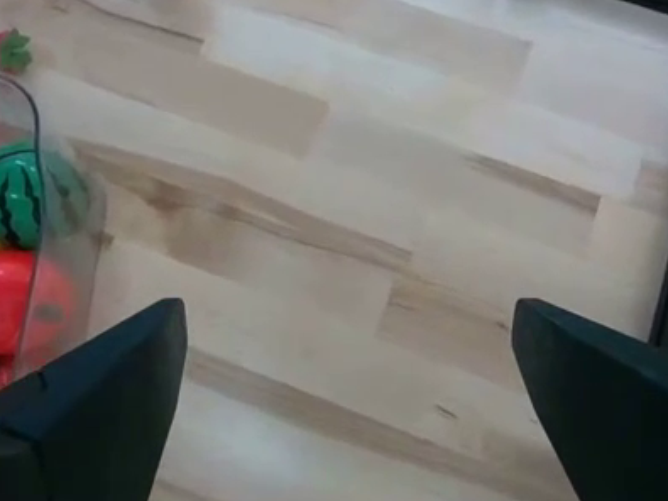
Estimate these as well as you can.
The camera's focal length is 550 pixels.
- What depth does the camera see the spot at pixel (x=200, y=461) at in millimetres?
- approximately 318 mm
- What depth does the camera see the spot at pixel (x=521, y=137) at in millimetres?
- approximately 355 mm
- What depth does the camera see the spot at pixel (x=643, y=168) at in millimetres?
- approximately 352 mm
